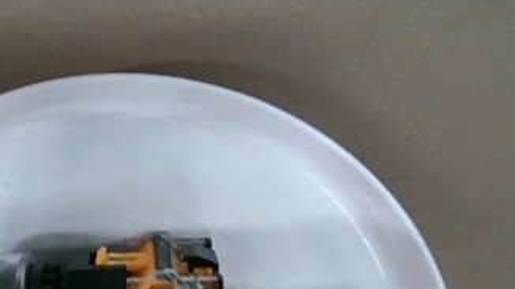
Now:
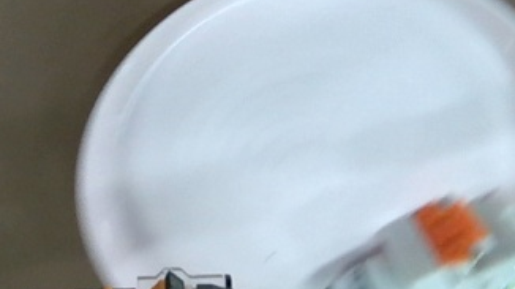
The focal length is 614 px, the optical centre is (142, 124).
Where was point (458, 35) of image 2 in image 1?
[329, 209]
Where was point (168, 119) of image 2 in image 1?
out of view
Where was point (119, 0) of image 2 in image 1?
out of view
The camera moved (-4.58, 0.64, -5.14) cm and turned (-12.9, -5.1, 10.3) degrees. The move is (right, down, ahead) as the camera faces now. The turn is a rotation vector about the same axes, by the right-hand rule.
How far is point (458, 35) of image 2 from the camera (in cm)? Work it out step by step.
Match in image 1: (329, 209)
Lens distortion: small
Without the rotation = (329, 209) rotated by (12.9, 5.1, -10.3) degrees = (391, 30)
Parallax in x = 391 - 458 = -67 px
Pixels from centre = 391 - 142 = 249 px
Depth = (focal length · move right - pixels from centre · move ahead) / parallax = (614 · (-4.58) - 249 · (-5.14)) / (-67) = (-2812.12 - (-1279.86)) / (-67) = -1532.26 / (-67) = 22.9 cm
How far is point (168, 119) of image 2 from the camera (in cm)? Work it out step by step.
Match in image 1: out of view, so can't triangulate
Estimated depth ≈ 24.1 cm
